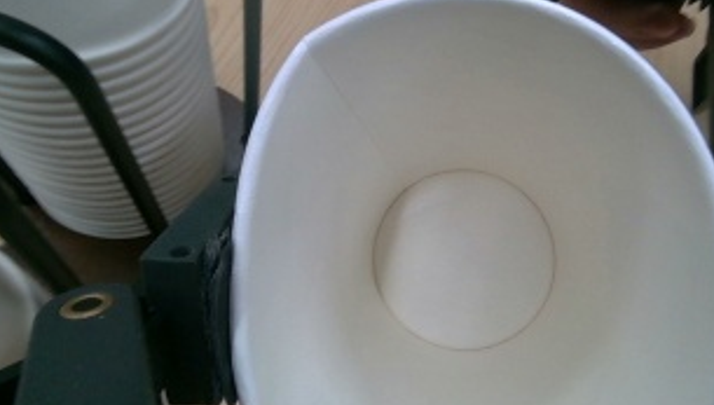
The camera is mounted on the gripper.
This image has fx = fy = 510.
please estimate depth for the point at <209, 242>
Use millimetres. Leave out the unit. 72
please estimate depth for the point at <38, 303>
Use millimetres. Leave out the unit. 149
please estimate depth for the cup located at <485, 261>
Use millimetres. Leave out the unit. 121
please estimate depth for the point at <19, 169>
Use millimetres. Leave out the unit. 183
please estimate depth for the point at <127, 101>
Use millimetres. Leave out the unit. 151
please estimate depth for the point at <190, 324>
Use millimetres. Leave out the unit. 70
